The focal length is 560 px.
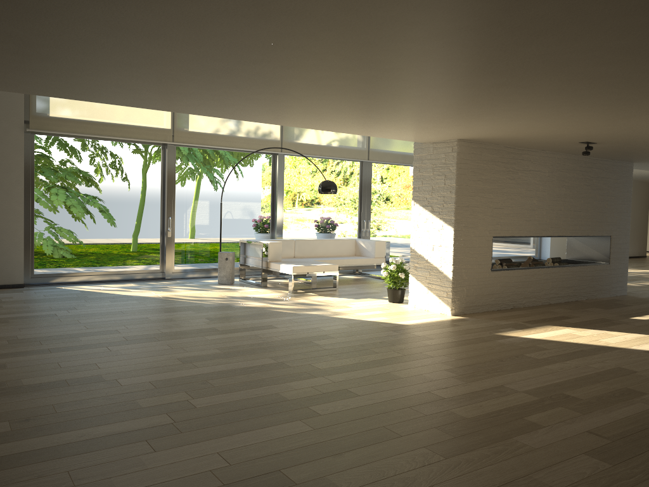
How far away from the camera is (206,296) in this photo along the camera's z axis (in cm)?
716

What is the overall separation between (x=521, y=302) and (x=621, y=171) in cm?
278

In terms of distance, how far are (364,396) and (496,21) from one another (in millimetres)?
2229

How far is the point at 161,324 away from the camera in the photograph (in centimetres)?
536

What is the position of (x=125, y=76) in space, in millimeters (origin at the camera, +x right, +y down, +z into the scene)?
(-1268, -1020, 3587)

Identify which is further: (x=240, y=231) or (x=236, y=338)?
(x=240, y=231)

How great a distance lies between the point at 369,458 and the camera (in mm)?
2580

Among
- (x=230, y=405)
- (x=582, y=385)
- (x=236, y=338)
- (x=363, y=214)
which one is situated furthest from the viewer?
(x=363, y=214)

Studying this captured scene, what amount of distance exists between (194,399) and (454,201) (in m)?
3.87

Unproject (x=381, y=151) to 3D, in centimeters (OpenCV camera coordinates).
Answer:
(110, -162, 1074)

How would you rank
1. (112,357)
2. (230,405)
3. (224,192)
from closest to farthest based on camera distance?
(230,405) → (112,357) → (224,192)

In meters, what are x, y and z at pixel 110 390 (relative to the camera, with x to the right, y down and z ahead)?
(-1.31, 0.94, 3.44)

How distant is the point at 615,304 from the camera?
7.38m

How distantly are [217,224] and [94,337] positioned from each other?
4.43 m

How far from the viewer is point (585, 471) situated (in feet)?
8.24

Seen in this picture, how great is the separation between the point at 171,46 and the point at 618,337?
4753 mm

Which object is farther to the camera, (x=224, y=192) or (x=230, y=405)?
(x=224, y=192)

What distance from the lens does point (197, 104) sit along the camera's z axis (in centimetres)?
449

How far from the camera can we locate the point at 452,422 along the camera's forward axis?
3064 mm

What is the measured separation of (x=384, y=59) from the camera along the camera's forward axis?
120 inches

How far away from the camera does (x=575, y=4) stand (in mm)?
2168

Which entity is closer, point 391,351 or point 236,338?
point 391,351

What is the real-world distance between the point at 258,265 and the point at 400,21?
6.25 metres
